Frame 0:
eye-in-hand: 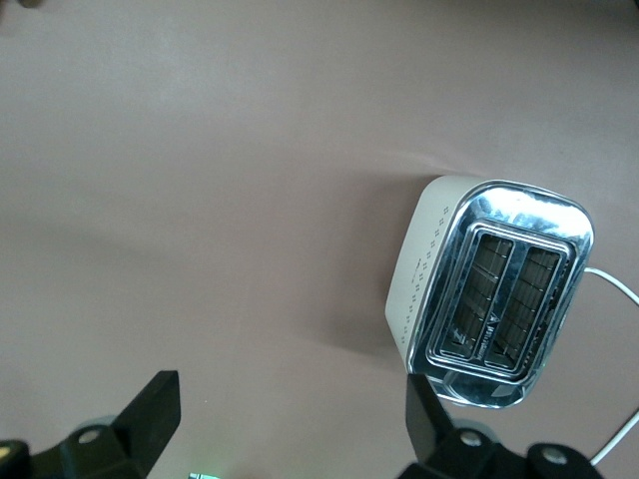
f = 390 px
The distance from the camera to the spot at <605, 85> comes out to 20.9 inches.
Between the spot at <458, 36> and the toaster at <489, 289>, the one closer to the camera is the toaster at <489, 289>.
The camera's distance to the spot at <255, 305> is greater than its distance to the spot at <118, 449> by 19.0 inches.
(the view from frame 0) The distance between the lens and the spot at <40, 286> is 22.9 inches.
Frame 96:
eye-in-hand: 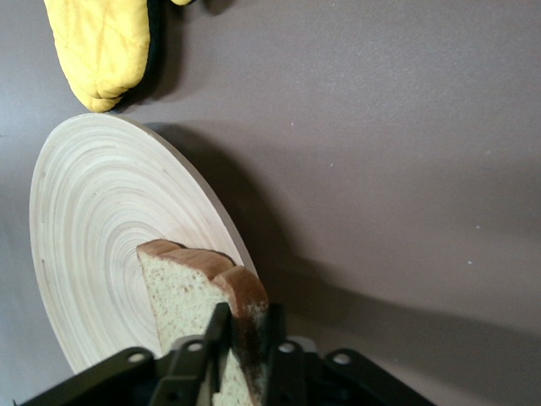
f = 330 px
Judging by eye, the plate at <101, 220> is 10.5 inches from the camera.
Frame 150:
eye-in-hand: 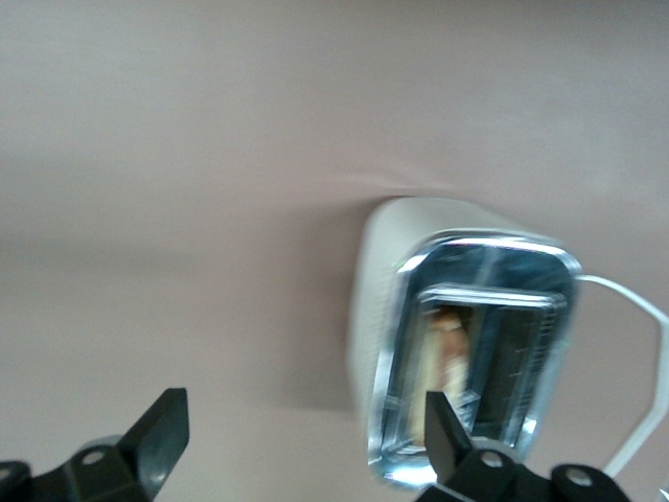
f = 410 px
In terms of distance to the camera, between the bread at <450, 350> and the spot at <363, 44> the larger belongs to the spot at <363, 44>.
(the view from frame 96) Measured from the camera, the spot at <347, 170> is 6.3 inches away.
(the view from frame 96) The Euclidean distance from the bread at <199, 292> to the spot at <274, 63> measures 4.9 inches.
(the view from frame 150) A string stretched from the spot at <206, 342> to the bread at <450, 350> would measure 12.2 inches.
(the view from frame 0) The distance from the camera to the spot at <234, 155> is 21.5 inches.
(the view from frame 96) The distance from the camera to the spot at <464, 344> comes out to 5.7 inches.
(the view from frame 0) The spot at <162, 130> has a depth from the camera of 21.3 inches.
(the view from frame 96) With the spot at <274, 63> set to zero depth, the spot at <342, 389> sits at -2.8 inches.
